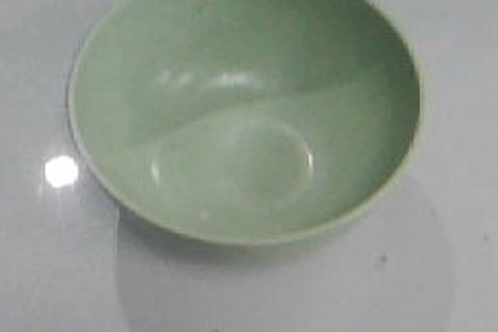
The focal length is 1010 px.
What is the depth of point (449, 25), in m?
0.473
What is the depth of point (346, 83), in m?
0.425
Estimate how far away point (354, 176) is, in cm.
41.2
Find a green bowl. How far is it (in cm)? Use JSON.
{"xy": [245, 97], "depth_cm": 45.3}
